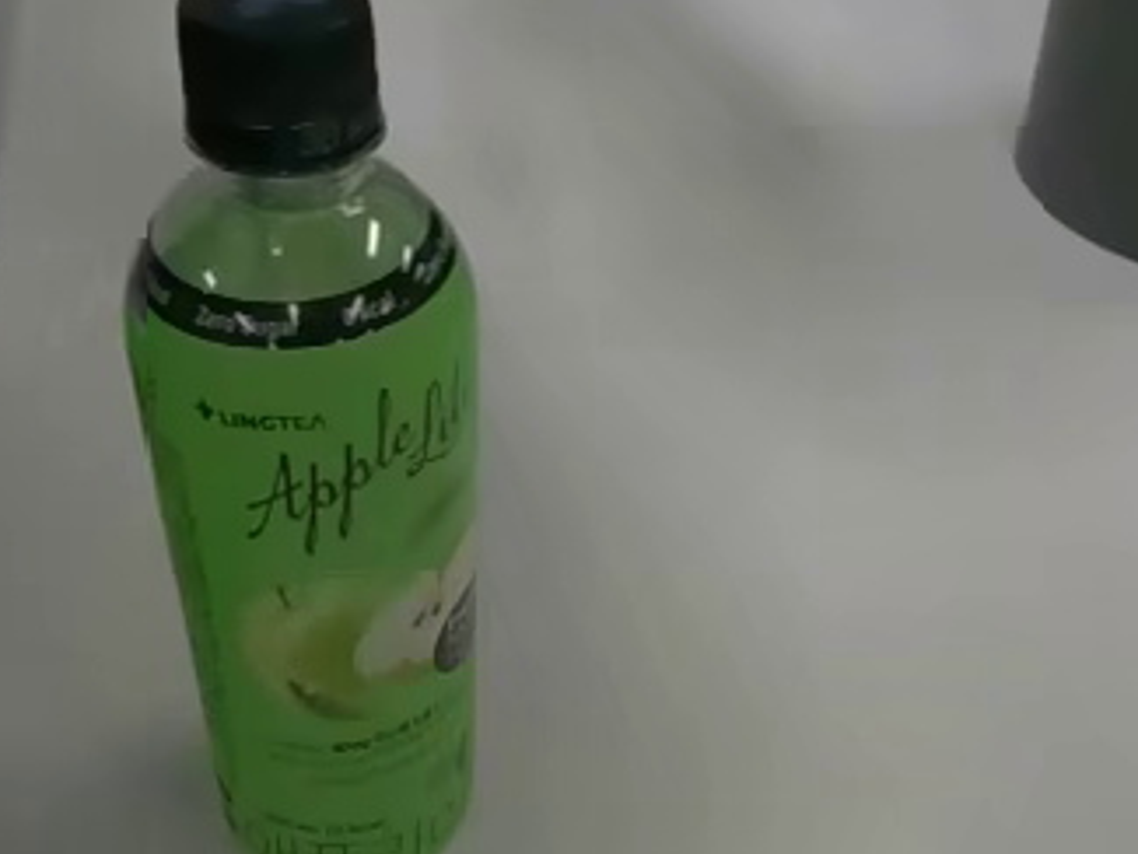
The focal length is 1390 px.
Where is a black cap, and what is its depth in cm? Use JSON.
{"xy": [260, 64], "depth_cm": 20.3}
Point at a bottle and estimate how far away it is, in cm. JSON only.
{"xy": [302, 358], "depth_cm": 22.3}
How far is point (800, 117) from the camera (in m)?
0.63
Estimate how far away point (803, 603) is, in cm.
41.1
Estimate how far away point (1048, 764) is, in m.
0.37
